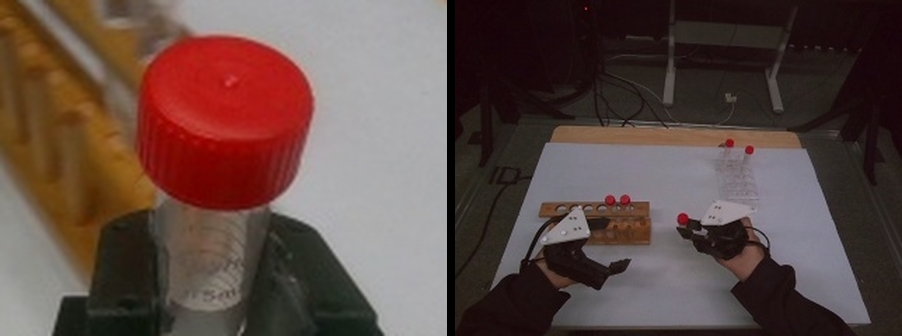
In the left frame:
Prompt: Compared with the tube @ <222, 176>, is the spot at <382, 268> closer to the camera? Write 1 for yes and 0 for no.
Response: 0

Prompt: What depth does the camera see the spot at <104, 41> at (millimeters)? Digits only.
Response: 235

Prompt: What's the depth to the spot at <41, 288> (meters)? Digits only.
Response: 0.252

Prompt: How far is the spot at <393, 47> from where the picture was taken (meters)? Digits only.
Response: 0.415

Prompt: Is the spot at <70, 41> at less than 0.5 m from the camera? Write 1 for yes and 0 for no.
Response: 1

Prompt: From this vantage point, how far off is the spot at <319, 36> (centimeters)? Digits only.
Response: 41.5

